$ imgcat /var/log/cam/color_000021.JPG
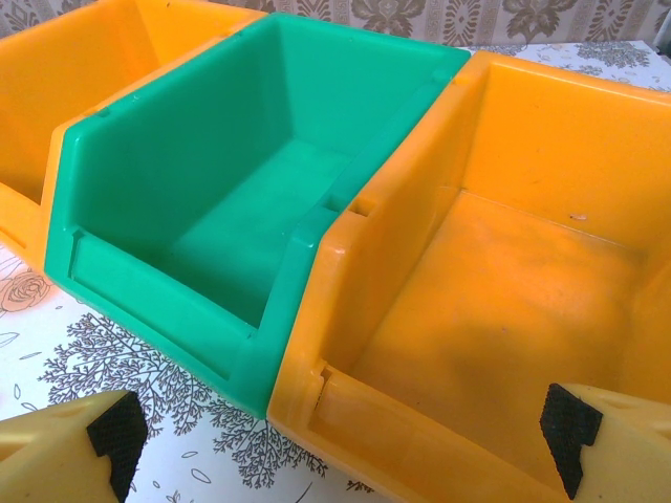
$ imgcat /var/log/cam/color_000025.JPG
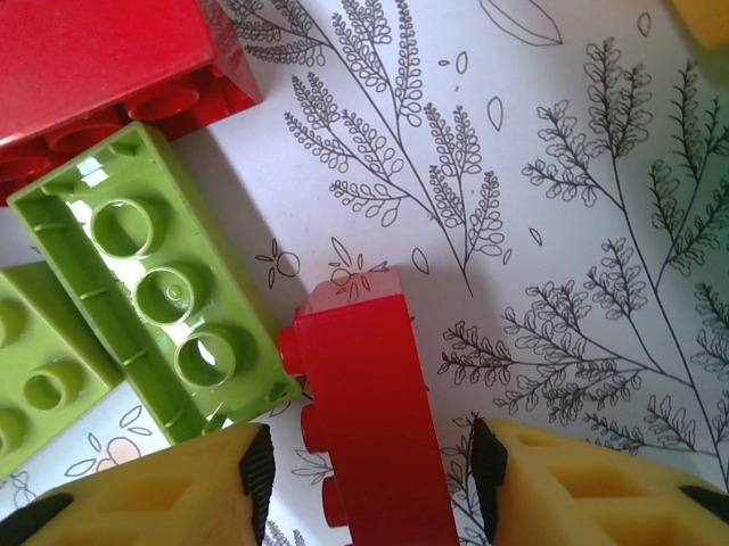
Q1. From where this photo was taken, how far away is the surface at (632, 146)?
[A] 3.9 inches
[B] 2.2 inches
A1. [A] 3.9 inches

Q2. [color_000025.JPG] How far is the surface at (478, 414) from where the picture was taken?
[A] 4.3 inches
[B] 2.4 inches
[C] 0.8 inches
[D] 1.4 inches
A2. [A] 4.3 inches

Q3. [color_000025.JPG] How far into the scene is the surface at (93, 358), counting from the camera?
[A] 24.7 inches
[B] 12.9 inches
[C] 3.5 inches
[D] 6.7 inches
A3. [C] 3.5 inches

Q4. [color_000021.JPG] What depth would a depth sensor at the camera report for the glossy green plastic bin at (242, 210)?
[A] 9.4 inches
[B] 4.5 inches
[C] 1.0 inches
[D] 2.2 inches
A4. [A] 9.4 inches

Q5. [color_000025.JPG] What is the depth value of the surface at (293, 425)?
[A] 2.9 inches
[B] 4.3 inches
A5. [B] 4.3 inches

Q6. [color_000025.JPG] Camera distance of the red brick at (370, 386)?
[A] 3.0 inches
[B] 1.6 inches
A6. [A] 3.0 inches

